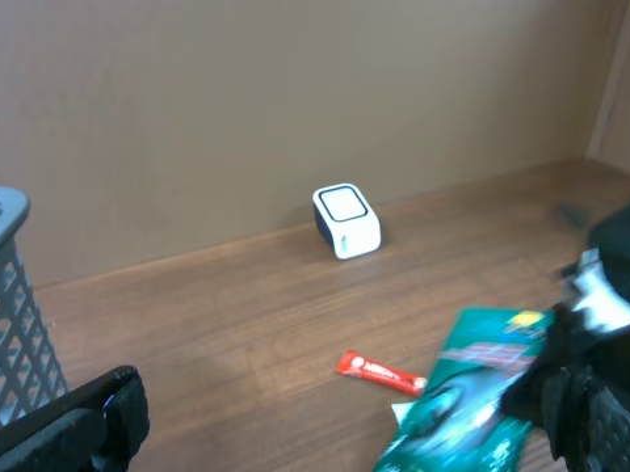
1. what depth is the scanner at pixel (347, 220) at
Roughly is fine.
73 cm
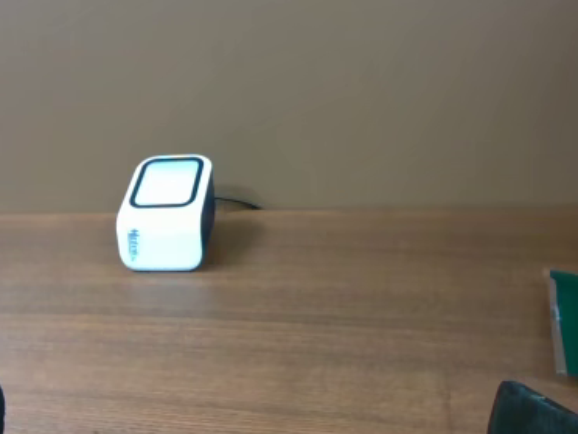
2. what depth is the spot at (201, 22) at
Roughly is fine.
55 cm
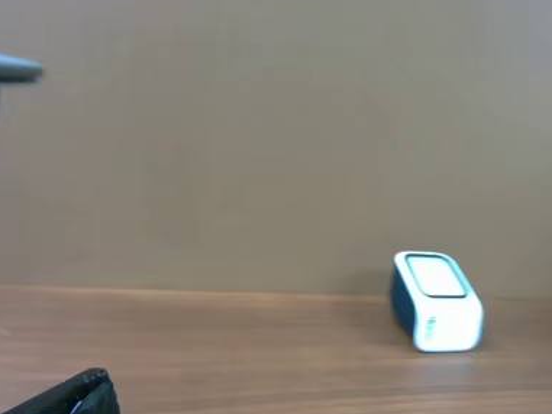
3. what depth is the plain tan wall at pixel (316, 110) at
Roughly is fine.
60 cm
